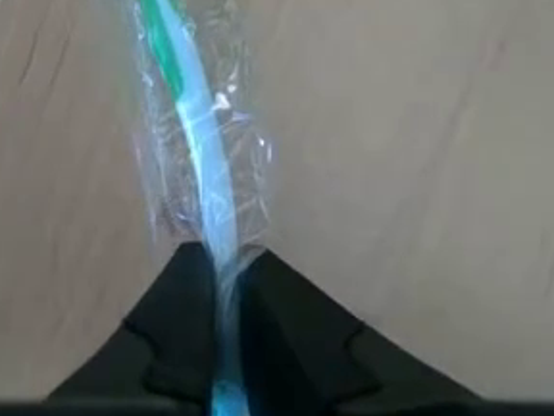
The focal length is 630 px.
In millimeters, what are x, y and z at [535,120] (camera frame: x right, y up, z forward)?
(50, 18, 133)

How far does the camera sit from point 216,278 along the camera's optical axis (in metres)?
0.095

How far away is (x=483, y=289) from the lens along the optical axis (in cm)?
13.1

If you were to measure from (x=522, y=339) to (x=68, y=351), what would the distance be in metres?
0.088

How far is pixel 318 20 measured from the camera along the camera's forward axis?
0.416ft

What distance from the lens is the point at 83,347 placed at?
117 mm

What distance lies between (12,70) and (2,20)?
0.011m

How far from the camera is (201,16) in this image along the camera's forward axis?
0.400ft

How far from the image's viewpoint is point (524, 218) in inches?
5.21

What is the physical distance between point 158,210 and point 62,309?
0.087 ft

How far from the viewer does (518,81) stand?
0.133 meters

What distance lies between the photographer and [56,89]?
11.7 cm

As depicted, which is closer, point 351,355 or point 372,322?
point 351,355

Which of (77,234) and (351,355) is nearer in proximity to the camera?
(351,355)

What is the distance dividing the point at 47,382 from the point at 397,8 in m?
0.101

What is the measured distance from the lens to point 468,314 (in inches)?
5.12

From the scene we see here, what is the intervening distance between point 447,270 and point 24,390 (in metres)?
0.085

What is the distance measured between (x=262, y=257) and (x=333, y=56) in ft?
0.157

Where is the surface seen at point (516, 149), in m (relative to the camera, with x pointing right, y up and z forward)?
(0.046, 0.012, 0.133)

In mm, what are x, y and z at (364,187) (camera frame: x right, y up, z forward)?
(16, 4, 127)
